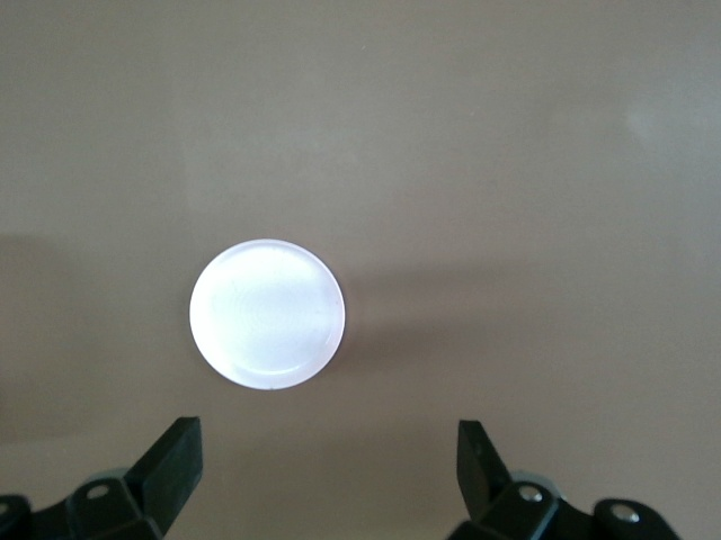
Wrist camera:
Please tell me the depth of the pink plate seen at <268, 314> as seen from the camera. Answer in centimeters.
It's 54 centimeters away.
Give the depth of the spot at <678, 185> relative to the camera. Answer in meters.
0.55 meters.
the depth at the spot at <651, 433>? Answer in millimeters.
Roughly 600 millimeters from the viewpoint.
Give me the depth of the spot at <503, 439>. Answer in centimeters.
The camera is 59 centimeters from the spot at <503, 439>.
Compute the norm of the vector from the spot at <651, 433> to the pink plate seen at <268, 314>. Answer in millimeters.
About 550 millimeters.
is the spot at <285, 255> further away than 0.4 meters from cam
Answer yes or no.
yes
